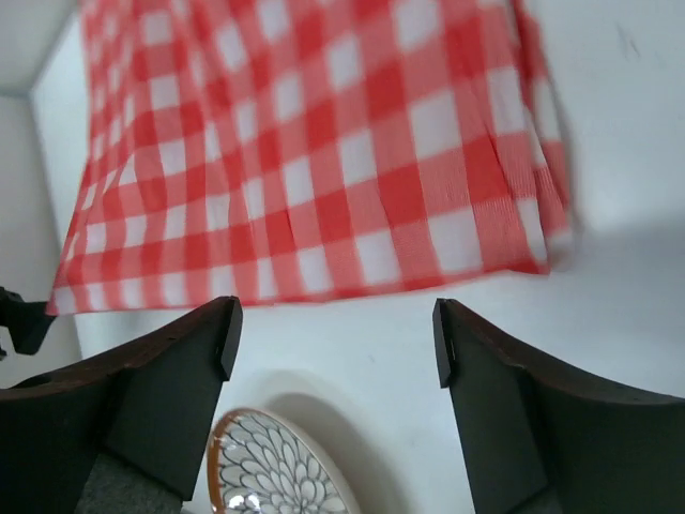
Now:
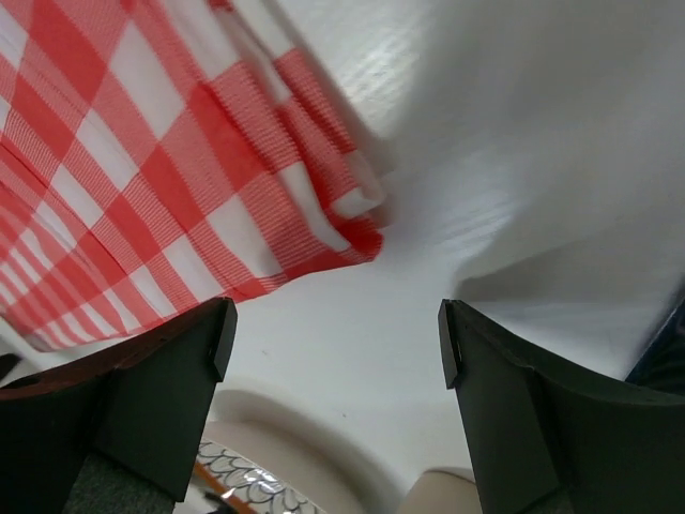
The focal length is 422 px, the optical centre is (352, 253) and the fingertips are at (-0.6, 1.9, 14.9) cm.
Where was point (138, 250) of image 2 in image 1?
[326, 232]
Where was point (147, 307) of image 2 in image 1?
[297, 280]
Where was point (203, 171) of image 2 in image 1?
[446, 187]
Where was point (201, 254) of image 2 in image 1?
[397, 246]
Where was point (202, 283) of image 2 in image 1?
[382, 268]
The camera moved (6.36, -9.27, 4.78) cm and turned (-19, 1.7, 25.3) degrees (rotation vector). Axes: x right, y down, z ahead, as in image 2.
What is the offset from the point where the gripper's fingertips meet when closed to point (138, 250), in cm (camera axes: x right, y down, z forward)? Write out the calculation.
Same point in image 1: (326, 232)
Lens distortion: small
With the camera's turn undone = (326, 232) rotated by (19, -1.7, -25.3) degrees = (272, 106)
Disparity in y = 106 - 250 = -144 px
Pixels from centre = 106 - 253 = -147 px
Depth = (focal length * move down - pixels from centre * move ahead) / disparity = (422 * (-9.27) - (-147) * 4.78) / (-144) = (-3911.94 - (-702.66)) / (-144) = -3209.28 / (-144) = 22.3 cm
Right of the camera = (x - centre x) * depth / focal length = (138 - 352) * 22.3 / 422 = -11.3 cm
Down from the camera = (y - centre y) * depth / focal length = (250 - 253) * 22.3 / 422 = -0.2 cm
From the fingertips = (right, down, depth) - fingertips = (-11.3, -0.2, 22.3) - (-0.6, 1.9, 14.9) = (-10.7, -2.1, 7.4) cm
Between the fingers? no
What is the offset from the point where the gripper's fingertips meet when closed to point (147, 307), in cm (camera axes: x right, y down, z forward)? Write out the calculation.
Same point in image 1: (297, 280)
Lens distortion: small
With the camera's turn undone = (297, 280) rotated by (19, -1.7, -25.3) degrees = (269, 167)
Disparity in y = 167 - 307 = -140 px
Pixels from centre = 167 - 253 = -86 px
Depth = (focal length * move down - pixels from centre * move ahead) / disparity = (422 * (-9.27) - (-86) * 4.78) / (-140) = (-3911.94 - (-411.08)) / (-140) = -3500.86 / (-140) = 25.0 cm
Right of the camera ~ -12.3 cm
Down from the camera ~ 3.2 cm
From the fingertips = (right, down, depth) - fingertips = (-12.3, 3.2, 25.0) - (-0.6, 1.9, 14.9) = (-11.7, 1.3, 10.1) cm
Between the fingers? no
